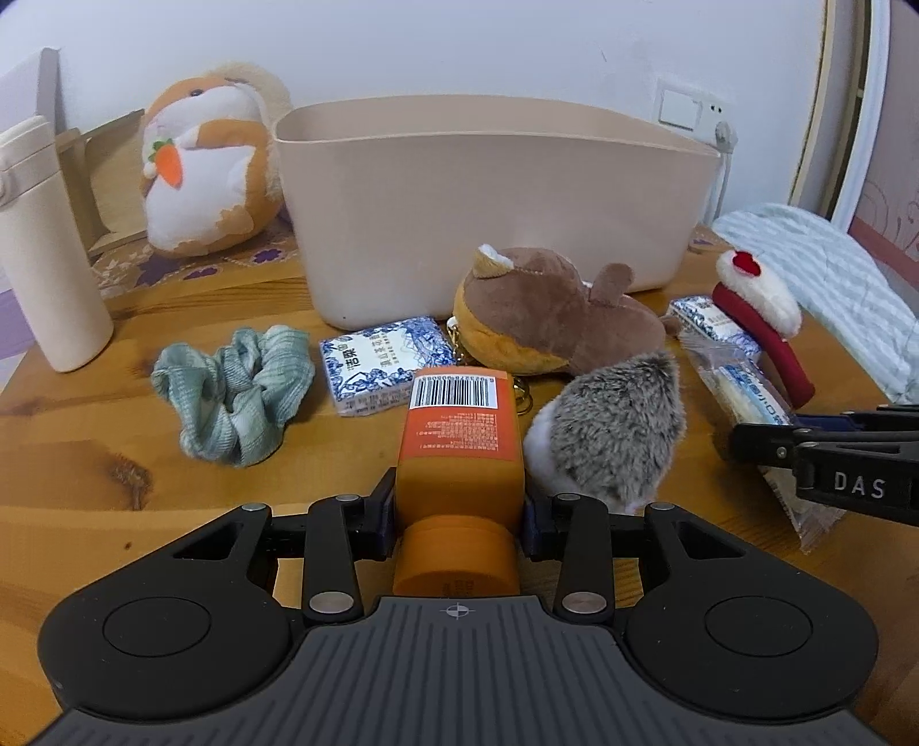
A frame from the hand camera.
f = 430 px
1. If a cord tied at the lens exactly reached the furry brown plush at (528,317), would it be too short for the fluffy orange-and-white plush at (212,182)?
Yes.
2. If you convert top-origin pixel y to y-up coordinates using y' = height - y, which has the larger y', the furry brown plush at (528,317) or the fluffy orange-and-white plush at (212,182)?
The fluffy orange-and-white plush.
3. Does moving the fluffy orange-and-white plush at (212,182) to the image centre require decreasing its x-coordinate?
No.
4. If a photographer sorted just the fluffy orange-and-white plush at (212,182) and the orange bottle at (460,457) into near and far layers, would the orange bottle at (460,457) go in the background or the foreground?
The foreground.
5. If the fluffy orange-and-white plush at (212,182) swapped spots with whatever lies at the centre of the frame, would the fluffy orange-and-white plush at (212,182) head right or left?
Right.
